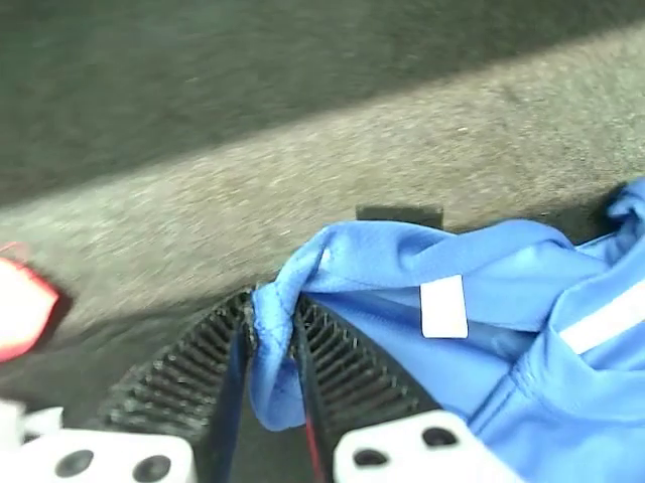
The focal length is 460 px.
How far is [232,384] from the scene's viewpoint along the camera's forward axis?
4.07 inches

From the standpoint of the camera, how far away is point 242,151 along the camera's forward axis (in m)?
0.18

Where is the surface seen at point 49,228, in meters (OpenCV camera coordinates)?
(-0.111, -0.003, 0.195)

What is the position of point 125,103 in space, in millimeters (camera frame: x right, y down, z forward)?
(-72, -51, 179)

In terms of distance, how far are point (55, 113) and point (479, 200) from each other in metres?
0.17

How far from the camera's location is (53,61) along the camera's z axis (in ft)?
0.57

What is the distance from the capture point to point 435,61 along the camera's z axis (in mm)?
173

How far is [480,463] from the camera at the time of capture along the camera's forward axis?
0.237ft

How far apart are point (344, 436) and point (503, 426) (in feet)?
0.38

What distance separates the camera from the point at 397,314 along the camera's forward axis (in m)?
0.16

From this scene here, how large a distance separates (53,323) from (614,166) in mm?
248

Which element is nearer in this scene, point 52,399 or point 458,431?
point 458,431

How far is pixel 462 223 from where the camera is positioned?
195 millimetres

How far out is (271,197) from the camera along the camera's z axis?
0.629 ft

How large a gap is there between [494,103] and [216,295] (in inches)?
5.53

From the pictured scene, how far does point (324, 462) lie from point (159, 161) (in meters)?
0.14

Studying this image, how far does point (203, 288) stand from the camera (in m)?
0.20

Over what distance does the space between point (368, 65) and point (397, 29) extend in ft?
0.05

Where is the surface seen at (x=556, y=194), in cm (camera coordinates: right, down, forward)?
(10.0, -1.7, 18.8)

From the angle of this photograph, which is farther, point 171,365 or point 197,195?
point 197,195
